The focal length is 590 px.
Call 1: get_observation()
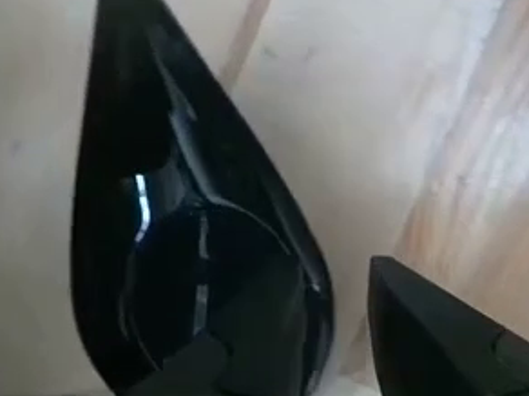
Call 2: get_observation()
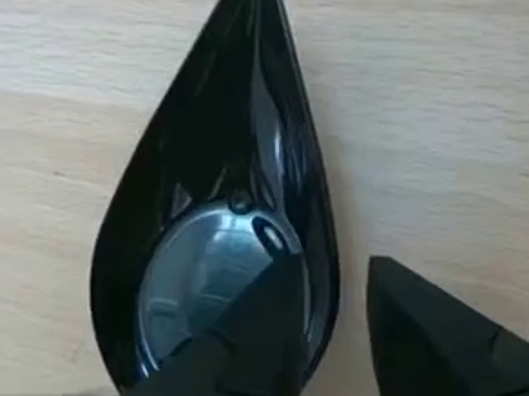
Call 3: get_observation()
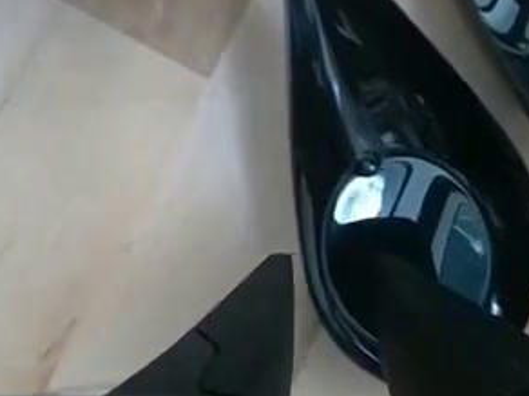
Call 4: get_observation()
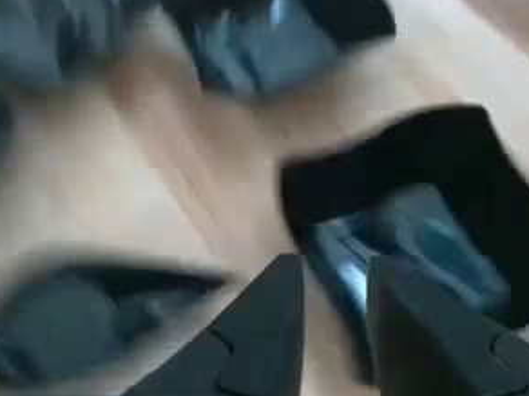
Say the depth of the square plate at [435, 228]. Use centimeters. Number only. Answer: 20.8
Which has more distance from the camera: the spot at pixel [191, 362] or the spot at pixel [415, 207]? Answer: spot at pixel [415, 207]
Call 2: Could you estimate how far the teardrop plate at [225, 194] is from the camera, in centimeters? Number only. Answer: 11.3
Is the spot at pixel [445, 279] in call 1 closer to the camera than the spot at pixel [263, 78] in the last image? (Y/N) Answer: Y.
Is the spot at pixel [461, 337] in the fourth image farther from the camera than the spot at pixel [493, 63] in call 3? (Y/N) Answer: N.
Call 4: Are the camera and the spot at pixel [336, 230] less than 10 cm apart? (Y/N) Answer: N.
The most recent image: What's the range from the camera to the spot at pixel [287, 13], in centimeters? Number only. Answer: 25.3
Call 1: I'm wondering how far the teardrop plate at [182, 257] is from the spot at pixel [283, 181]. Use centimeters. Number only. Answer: 2.4
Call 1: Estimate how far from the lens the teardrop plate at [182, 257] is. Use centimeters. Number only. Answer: 10.9
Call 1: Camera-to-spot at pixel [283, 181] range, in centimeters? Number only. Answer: 11.6
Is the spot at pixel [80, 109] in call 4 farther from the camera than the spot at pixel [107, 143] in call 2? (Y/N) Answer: Y.
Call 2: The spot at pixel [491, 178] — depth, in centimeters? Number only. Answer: 12.0
